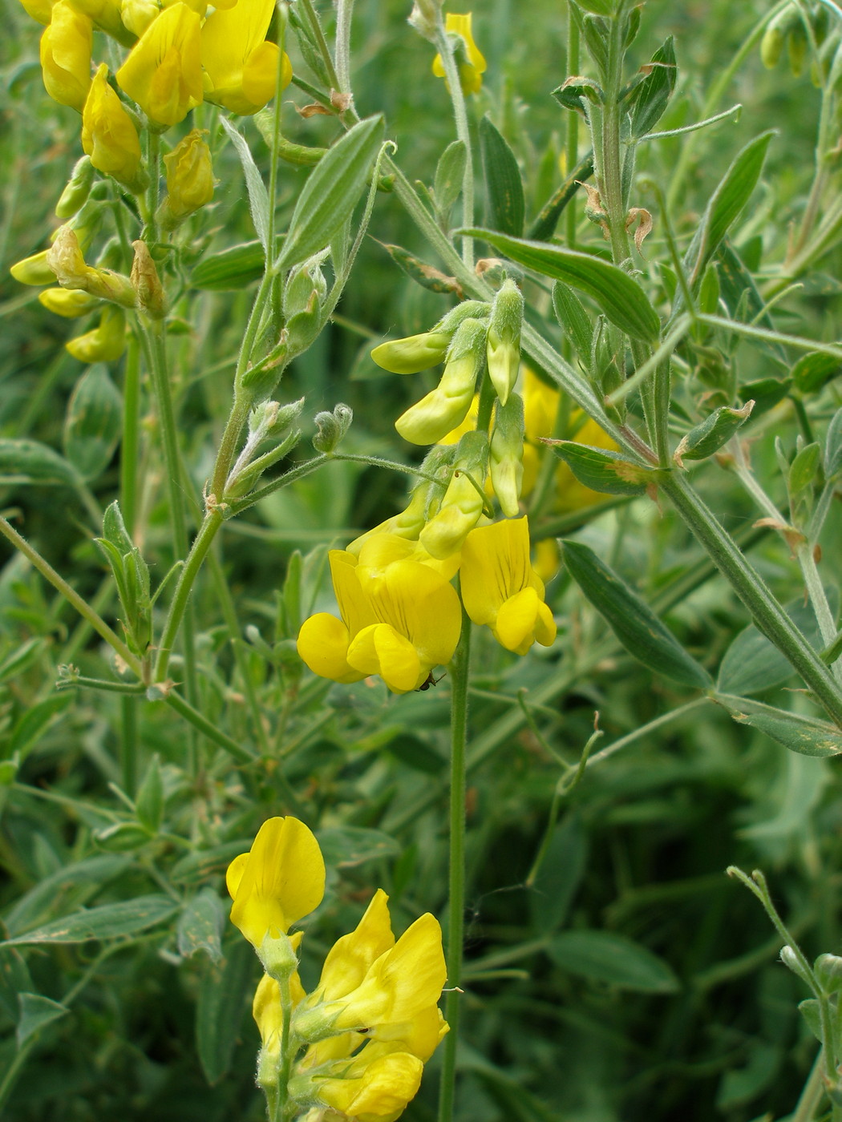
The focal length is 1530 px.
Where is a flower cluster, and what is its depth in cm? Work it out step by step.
Position in the image: (443, 519)
Opposite edges: (395, 692), (507, 280)
Size in the image = √((507 - 395)² + (692 - 280)²) = 427 px
Real size ≈ 5.0 cm
Distance = focal length · real size / size in the image = 1530 · 5.0 / 427 = 17.9 cm
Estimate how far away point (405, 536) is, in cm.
18.4
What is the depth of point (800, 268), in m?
0.240
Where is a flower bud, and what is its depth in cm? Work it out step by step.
Position in the image: (459, 499)
Opposite edges: (438, 558), (483, 433)
Size in the image = √((483 - 438)² + (558 - 433)²) = 133 px
Real size ≈ 1.5 cm
Distance = focal length · real size / size in the image = 1530 · 1.5 / 133 = 17.3 cm
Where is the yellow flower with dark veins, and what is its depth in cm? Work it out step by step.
Position in the image: (383, 617)
Opposite edges: (313, 672), (439, 572)
Size in the image = √((439 - 313)² + (672 - 572)²) = 161 px
Real size ≈ 1.9 cm
Distance = focal length · real size / size in the image = 1530 · 1.9 / 161 = 18.1 cm
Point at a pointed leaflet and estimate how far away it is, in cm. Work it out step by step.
Position in the image: (585, 278)
Opposite edges: (457, 232), (659, 321)
Size in the image = √((659 - 457)² + (321 - 232)²) = 221 px
Real size ≈ 2.4 cm
Distance = focal length · real size / size in the image = 1530 · 2.4 / 221 = 16.6 cm
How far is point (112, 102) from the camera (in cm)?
17.9
